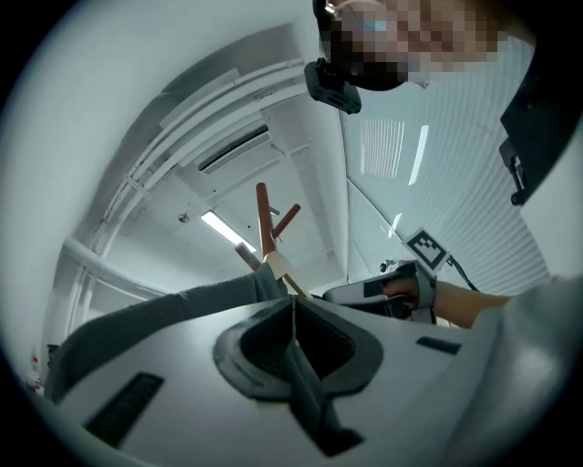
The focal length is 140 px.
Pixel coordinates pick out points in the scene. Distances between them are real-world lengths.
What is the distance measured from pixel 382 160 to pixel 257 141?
113.4cm

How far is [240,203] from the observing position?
7.173 feet

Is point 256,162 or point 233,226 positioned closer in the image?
point 256,162

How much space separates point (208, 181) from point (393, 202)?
2.179 metres

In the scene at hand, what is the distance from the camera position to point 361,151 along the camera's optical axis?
921 mm

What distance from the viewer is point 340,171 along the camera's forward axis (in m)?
1.423

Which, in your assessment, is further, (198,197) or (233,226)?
(233,226)

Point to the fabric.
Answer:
[305, 392]

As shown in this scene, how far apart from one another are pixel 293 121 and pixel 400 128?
4.500 ft

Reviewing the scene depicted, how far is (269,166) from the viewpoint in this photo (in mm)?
1821

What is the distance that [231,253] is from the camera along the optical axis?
3.136m

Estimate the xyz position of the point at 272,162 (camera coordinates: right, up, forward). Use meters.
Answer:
(-0.276, 0.967, 1.791)

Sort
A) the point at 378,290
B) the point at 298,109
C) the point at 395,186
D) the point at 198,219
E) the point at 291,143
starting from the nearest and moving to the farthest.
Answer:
the point at 378,290 < the point at 395,186 < the point at 298,109 < the point at 291,143 < the point at 198,219

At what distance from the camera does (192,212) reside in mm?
1971

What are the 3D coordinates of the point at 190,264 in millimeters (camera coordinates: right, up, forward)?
(-1864, -589, 2150)

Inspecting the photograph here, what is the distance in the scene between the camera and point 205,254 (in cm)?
256.0

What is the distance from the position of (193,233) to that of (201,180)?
1.177 meters

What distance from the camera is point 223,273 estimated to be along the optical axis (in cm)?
292.2
